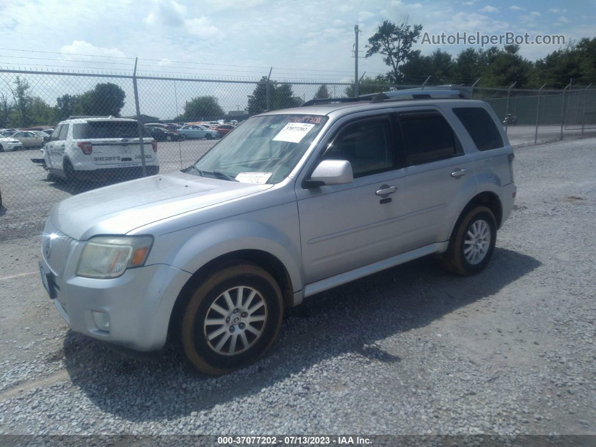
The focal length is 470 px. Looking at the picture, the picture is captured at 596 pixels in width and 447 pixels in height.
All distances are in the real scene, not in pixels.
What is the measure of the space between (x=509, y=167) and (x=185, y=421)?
440cm

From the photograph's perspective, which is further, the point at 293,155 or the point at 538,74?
the point at 538,74

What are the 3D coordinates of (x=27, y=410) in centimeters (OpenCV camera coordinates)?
(-176, 122, 308)

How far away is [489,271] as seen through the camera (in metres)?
5.38

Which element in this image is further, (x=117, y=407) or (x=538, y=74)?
(x=538, y=74)

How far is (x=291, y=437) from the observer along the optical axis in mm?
2756

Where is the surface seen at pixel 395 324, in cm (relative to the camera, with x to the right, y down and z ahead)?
(85, 88, 414)

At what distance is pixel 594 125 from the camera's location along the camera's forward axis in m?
30.4

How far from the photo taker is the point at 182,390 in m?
3.25

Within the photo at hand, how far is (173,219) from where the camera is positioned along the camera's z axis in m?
3.15

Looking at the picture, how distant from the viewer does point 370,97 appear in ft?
16.5

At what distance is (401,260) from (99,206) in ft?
8.90

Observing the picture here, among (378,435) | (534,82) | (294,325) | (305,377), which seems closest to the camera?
(378,435)

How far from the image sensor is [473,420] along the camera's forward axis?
2859 millimetres

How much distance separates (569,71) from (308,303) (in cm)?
5223

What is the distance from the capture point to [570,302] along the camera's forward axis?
176 inches

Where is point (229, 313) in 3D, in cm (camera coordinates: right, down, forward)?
(-48, 64, 336)

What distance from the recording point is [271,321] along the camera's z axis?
11.8 feet

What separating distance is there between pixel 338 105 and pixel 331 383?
8.46ft

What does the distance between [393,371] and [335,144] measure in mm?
1878

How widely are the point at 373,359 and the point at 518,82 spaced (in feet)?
185

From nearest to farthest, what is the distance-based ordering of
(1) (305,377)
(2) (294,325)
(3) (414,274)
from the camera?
1. (1) (305,377)
2. (2) (294,325)
3. (3) (414,274)

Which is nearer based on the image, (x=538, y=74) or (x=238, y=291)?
(x=238, y=291)
